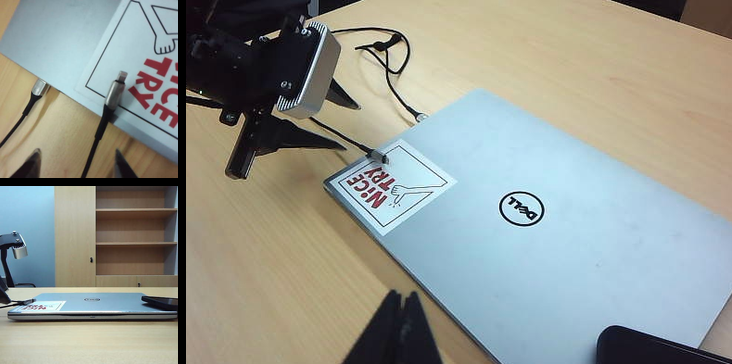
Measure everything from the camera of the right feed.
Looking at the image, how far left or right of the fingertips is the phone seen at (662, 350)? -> right by 148 mm
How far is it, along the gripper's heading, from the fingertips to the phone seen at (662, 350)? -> 106 mm
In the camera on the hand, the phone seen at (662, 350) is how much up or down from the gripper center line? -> down by 175 mm
